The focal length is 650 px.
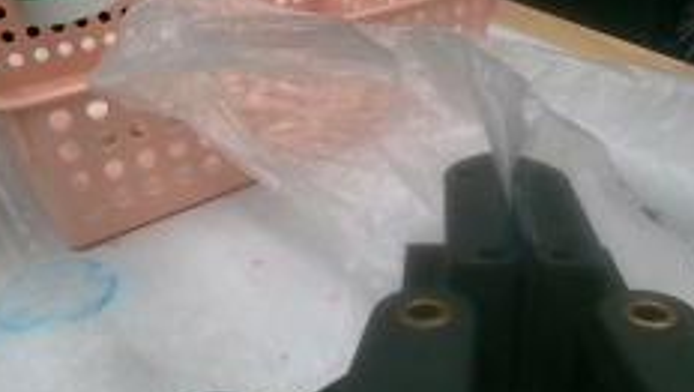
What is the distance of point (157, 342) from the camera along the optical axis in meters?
0.275

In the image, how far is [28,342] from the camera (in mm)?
281

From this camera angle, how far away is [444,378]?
0.061m

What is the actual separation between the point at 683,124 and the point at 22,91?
40.6 cm

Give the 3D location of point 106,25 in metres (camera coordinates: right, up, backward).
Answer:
(-0.164, 0.119, -0.481)

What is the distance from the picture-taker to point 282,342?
26.9cm

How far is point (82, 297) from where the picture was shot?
300 mm

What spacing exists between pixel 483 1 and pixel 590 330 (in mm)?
355

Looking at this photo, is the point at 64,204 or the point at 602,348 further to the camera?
the point at 64,204

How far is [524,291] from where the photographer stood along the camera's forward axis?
0.256 ft

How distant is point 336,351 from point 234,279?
0.066 meters

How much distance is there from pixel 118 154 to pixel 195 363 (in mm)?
105

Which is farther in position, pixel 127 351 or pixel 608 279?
pixel 127 351

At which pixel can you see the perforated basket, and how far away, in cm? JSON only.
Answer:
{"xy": [118, 151], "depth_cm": 30.9}

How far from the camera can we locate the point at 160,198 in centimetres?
33.4

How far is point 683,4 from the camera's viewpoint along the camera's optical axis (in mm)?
1734

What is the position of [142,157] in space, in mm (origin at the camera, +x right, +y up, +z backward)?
(-93, 18, -320)

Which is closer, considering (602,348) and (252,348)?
(602,348)
